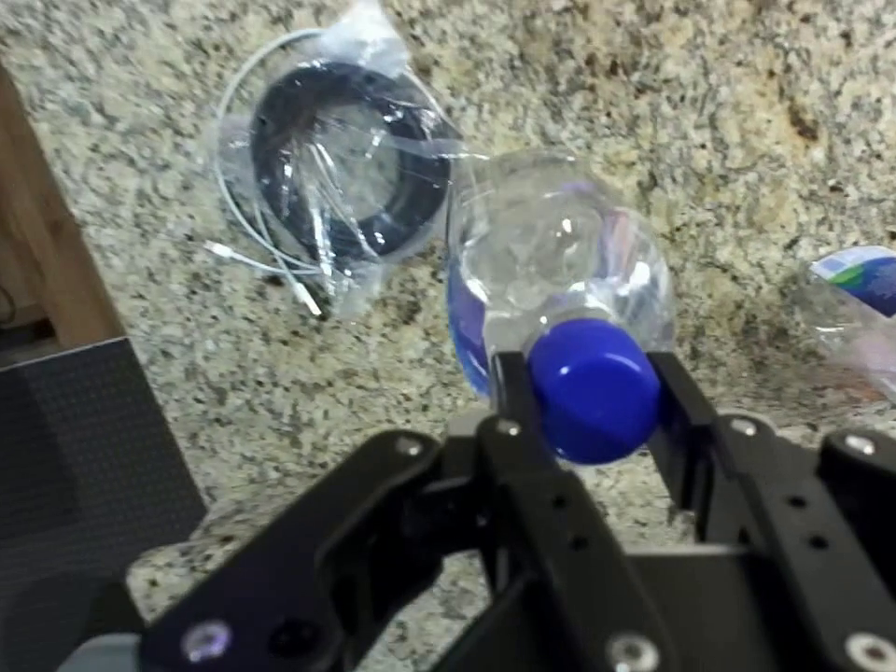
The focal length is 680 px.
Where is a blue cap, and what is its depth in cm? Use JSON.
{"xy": [597, 385], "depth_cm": 14.7}
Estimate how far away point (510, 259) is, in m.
0.188
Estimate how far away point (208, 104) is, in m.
0.457
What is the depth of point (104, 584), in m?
1.588
